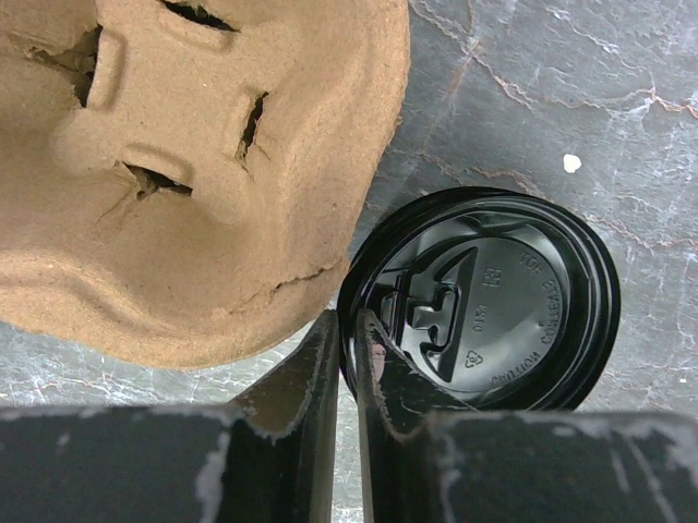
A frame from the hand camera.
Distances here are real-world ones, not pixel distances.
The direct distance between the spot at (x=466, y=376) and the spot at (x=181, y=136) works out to 12.2 cm.
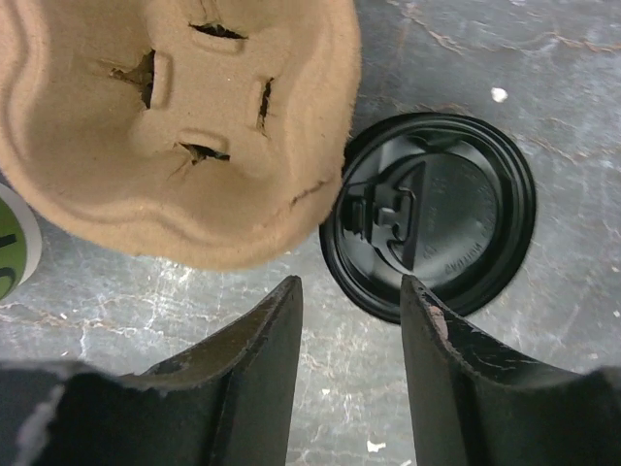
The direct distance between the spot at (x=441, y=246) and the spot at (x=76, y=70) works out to 15.3 cm.
